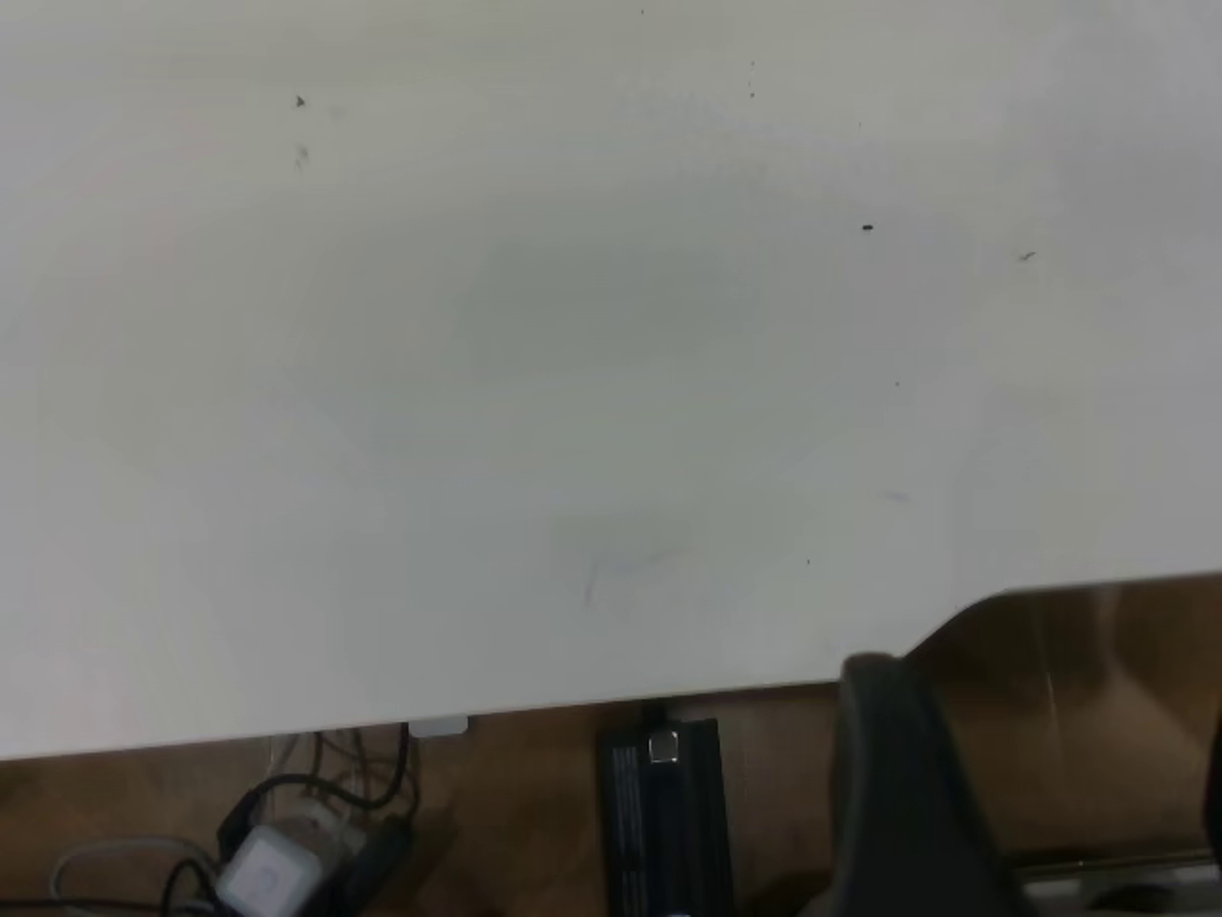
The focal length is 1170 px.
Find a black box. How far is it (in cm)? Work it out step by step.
Pixel: (659, 822)
Edge pixels: (603, 827), (726, 815)
Apparent size = sqrt((726 - 603)^2 + (827 - 815)^2) = 124 px
Physical size: about 12.8 cm
Depth = focal length * physical size / apparent size = 1170 * 12.8 / 124 = 120.8 cm
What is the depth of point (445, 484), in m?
0.407
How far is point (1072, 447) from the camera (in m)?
0.405
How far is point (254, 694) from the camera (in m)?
0.394
